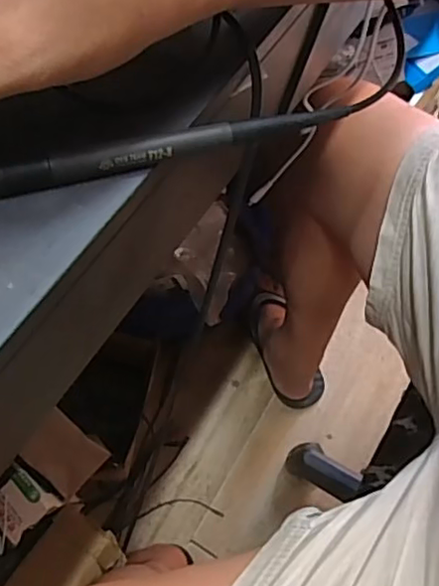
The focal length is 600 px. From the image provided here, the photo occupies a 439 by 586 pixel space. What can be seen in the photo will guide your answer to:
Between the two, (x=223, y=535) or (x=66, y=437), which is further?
(x=223, y=535)

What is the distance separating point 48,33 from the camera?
184 millimetres

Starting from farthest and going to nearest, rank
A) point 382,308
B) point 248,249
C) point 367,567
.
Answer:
point 248,249
point 382,308
point 367,567

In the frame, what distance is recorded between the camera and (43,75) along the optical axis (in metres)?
0.19

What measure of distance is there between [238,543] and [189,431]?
188 mm

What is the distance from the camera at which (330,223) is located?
2.180 ft

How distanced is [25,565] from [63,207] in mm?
564

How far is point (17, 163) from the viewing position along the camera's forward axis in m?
0.23

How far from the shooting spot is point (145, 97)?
0.27m

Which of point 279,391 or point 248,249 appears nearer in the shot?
point 248,249

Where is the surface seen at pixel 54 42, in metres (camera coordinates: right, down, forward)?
(-0.053, -0.080, 0.186)

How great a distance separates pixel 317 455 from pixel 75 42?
80.5 cm

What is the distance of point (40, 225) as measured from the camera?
0.788 feet

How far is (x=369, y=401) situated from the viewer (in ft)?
3.43

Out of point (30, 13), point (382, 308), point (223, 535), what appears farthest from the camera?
point (223, 535)

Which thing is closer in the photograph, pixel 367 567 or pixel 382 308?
pixel 367 567

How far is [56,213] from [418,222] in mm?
396

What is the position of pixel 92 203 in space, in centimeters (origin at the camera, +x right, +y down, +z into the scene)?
(-5.4, -3.8, 24.7)

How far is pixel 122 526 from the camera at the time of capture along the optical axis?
35.17 inches

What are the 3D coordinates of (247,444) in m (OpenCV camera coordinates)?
(0.044, 0.250, 0.997)

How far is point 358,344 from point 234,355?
8.57 inches

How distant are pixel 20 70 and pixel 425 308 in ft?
1.38

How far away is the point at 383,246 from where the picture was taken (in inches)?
22.56
